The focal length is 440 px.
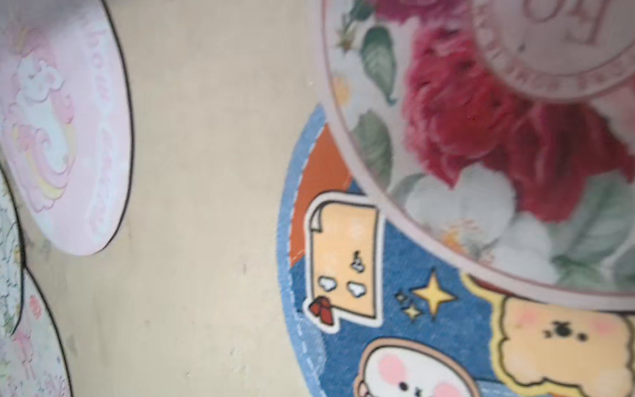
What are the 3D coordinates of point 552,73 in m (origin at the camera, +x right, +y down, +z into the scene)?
(0.068, -0.034, 0.123)

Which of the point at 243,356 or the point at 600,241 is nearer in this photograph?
the point at 600,241

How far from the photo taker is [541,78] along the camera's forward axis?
0.410 ft

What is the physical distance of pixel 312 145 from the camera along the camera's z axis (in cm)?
18.3

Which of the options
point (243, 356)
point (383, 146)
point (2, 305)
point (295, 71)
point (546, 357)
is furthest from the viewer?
point (2, 305)

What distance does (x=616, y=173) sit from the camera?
0.378ft

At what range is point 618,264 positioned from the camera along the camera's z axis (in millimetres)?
117

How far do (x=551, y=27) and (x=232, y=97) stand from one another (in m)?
0.136

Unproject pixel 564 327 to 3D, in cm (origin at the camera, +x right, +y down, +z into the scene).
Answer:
(7.6, 3.7, 12.9)

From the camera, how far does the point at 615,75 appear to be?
113 mm

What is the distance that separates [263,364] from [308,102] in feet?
0.395

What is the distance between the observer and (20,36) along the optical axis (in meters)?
0.329

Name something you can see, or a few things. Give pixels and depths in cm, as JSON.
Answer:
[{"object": "blue cartoon coaster", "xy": [419, 380], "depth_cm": 16.4}, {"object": "rose coaster", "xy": [626, 43], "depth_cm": 11.1}]

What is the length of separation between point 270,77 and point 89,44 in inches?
5.77

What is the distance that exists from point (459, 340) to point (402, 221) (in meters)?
0.044

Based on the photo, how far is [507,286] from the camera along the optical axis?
0.138m

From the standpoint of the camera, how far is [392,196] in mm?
161

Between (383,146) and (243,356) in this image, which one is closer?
(383,146)
